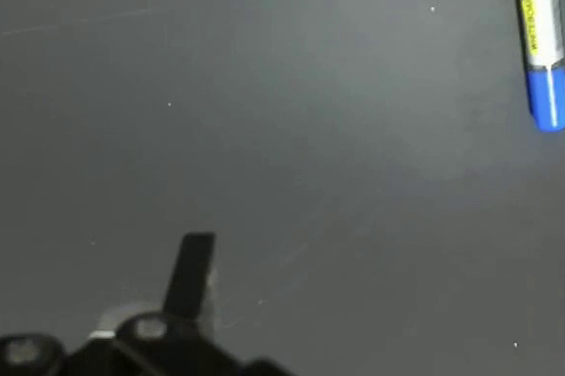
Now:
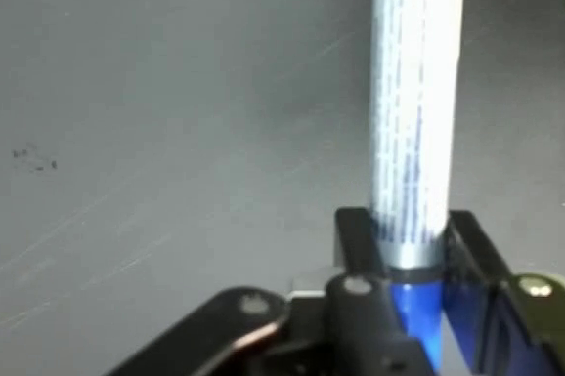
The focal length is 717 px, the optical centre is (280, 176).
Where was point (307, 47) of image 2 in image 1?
[456, 58]
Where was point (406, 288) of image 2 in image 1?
moved
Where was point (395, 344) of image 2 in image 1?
on the gripper
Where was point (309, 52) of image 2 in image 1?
[458, 61]
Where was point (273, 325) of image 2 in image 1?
on the gripper
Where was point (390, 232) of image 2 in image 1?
moved
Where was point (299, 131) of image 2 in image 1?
[461, 115]
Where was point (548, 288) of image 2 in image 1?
on the gripper
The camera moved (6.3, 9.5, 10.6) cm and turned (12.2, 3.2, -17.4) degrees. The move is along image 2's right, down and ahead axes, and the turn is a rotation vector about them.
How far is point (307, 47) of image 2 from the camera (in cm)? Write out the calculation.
Match in image 1: (456, 58)
Lens distortion: small
Corrected for the turn = (456, 58) rotated by (-12.2, -3.2, 17.4) degrees = (418, 261)
Shift in y = 261 − 47 = 214 px
Pixels from centre = 261 − 176 = 85 px
Depth = (focal length × move down − pixels from centre × move ahead) ÷ shift = (717 × 9.5 − 85 × 10.6) ÷ 214 = (6811.5 − 901) ÷ 214 = 5910.5 ÷ 214 = 27.6 cm
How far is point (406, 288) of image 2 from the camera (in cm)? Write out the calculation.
Match in image 1: it moved, so can't triangulate
Estimated depth ≈ 16.3 cm
